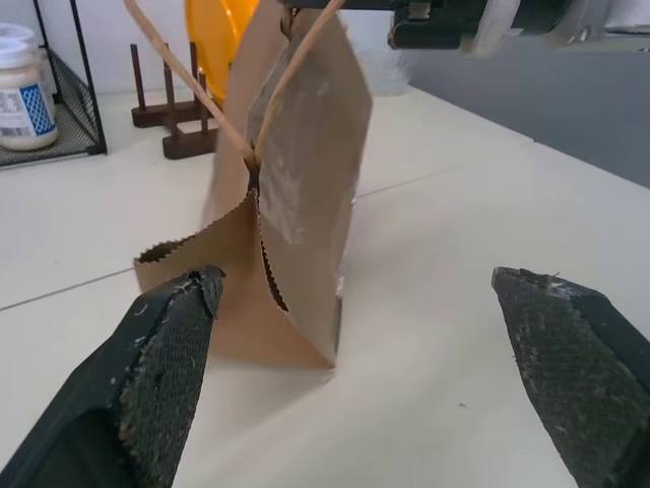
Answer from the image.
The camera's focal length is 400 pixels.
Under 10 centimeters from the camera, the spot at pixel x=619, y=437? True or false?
true
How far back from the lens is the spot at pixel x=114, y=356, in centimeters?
I'd estimate 6.3 centimeters.
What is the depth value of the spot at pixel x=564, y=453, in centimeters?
The spot at pixel x=564, y=453 sits about 7.5 centimeters away.
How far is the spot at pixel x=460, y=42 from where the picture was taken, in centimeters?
Looks like 17.7 centimeters.
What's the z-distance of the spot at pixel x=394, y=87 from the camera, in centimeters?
Maybe 75.6 centimeters.
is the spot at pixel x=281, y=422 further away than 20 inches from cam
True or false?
false
